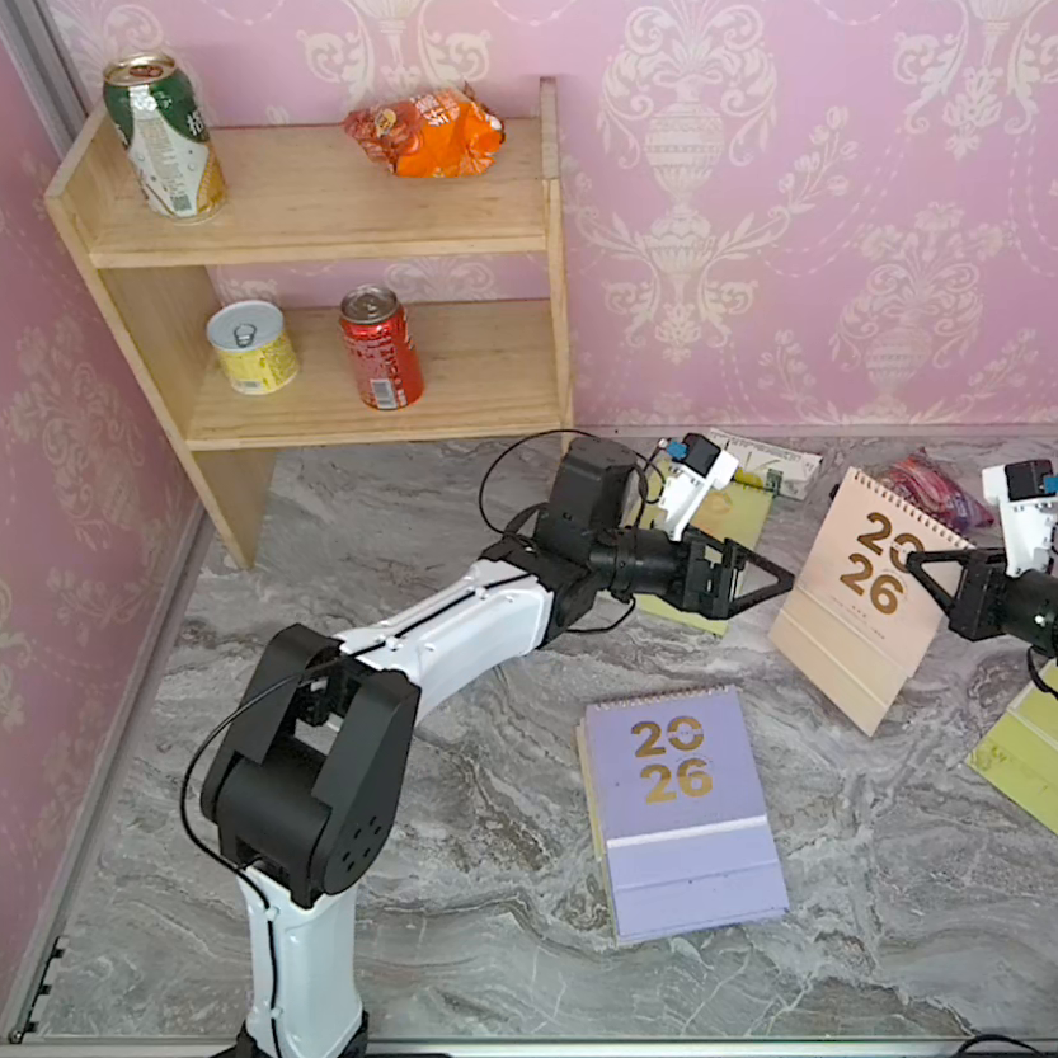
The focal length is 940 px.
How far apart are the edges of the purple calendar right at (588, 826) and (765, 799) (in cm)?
16.4
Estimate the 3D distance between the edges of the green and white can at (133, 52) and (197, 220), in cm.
12.6
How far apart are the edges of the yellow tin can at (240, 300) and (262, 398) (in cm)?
10.3
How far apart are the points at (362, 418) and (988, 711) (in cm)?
70.8
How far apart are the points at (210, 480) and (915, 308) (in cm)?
81.1
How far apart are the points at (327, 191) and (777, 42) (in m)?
0.44
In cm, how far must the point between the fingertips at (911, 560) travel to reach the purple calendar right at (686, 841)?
32.5
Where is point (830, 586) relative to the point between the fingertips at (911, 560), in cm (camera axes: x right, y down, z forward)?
-5.9, 2.7, 6.3
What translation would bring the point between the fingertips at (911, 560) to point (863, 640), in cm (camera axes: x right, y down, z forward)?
-3.3, 7.7, 4.1
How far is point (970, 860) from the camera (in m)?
0.88
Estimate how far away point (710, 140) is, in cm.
95.3
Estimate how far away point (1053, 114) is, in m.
0.93
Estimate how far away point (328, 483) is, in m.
1.19
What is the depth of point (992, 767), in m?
0.93
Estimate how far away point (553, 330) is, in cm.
85.0
